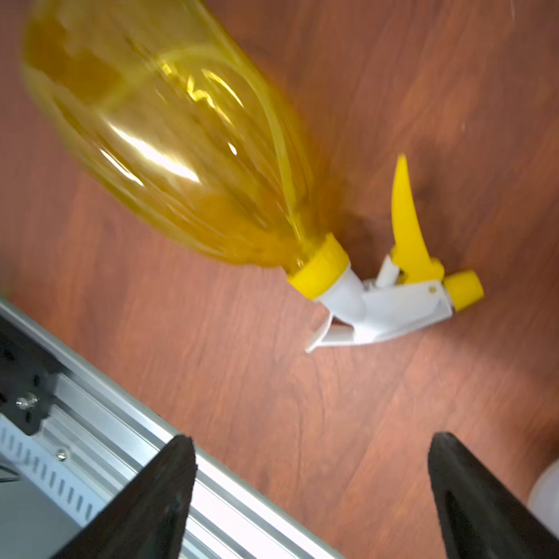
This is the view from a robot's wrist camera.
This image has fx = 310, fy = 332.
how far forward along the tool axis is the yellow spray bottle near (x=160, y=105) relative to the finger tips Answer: 6.7 centimetres.
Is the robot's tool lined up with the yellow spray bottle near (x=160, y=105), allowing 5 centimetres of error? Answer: No.
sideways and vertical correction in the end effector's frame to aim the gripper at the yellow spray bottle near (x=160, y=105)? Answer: Left 5.8 centimetres, up 8.8 centimetres.
